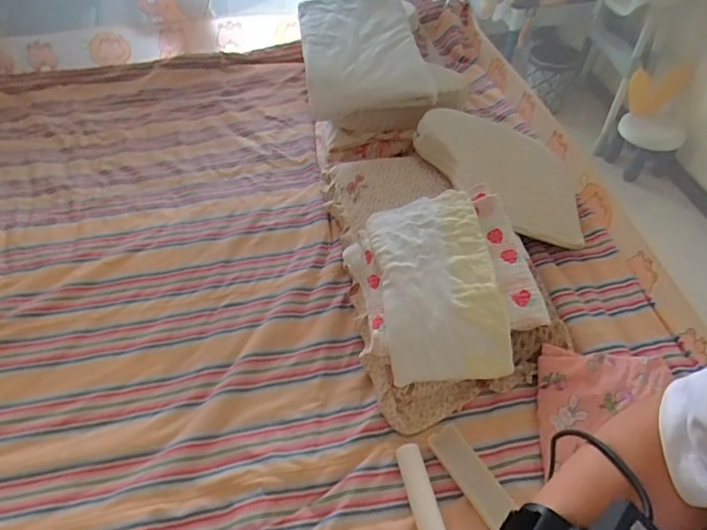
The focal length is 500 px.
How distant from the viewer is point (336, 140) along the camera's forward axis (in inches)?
54.98

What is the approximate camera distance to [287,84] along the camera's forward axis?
1736 millimetres

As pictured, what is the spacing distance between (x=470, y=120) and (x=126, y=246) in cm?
90.9

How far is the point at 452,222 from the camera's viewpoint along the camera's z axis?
103.7cm

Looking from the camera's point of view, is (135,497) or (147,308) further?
(147,308)

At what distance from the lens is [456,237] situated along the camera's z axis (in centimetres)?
100.3

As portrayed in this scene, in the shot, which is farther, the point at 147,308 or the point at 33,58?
the point at 33,58

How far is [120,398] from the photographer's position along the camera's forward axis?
983 mm

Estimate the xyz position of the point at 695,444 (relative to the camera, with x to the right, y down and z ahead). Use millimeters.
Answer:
(218, 114, 315)

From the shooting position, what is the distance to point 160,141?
154.2cm

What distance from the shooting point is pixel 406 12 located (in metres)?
1.478

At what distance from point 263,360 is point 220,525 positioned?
1.014 feet

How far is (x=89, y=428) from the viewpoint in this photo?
0.948 meters

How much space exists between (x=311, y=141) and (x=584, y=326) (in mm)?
892

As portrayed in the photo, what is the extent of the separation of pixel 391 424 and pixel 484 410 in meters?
0.179

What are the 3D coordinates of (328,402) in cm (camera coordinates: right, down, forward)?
(-4.7, 26.6, 95.9)

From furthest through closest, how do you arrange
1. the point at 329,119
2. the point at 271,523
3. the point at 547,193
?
the point at 329,119, the point at 547,193, the point at 271,523

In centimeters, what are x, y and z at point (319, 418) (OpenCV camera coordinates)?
(-6.5, 29.0, 93.4)

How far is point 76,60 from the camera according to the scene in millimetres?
1679

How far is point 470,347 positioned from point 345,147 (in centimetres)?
74.5

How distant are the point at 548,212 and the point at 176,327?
92.0 centimetres

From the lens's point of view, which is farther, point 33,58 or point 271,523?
point 33,58

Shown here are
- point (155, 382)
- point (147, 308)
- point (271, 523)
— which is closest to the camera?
point (271, 523)
